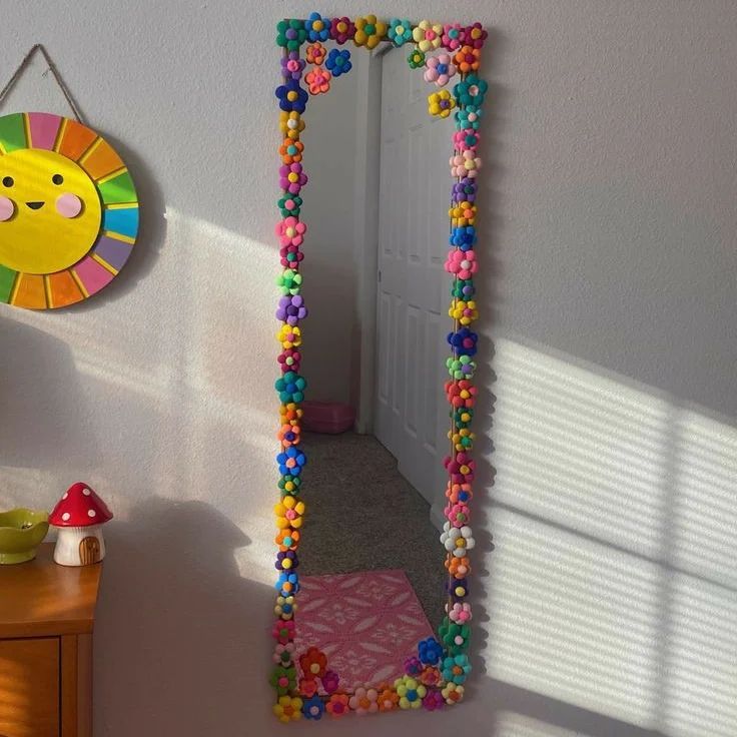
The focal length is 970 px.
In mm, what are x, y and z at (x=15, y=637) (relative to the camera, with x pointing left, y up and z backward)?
(555, -423, -1518)

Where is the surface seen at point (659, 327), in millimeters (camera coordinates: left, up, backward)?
(-641, 89, -2125)

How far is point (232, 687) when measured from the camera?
1.99 m

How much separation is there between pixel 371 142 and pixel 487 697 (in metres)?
1.22

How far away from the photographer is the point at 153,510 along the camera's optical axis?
6.32ft

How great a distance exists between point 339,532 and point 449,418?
1.08ft

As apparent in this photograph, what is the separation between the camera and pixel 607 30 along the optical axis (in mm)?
2016

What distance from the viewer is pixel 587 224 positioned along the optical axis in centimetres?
206

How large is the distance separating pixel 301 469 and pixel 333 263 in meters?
0.42

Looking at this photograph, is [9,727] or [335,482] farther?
[335,482]

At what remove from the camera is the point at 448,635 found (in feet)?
6.74

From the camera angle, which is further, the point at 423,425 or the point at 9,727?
the point at 423,425

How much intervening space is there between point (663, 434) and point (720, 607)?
435mm

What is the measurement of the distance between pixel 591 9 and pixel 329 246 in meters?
0.74

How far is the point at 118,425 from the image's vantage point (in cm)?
189

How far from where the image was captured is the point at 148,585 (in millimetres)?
1943

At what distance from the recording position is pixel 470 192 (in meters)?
1.95

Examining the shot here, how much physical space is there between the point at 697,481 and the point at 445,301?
0.72m

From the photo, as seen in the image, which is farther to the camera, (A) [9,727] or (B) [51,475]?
(B) [51,475]

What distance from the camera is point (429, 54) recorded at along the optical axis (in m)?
1.92

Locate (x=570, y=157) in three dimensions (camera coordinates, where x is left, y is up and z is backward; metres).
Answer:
(-0.43, 0.44, -2.04)
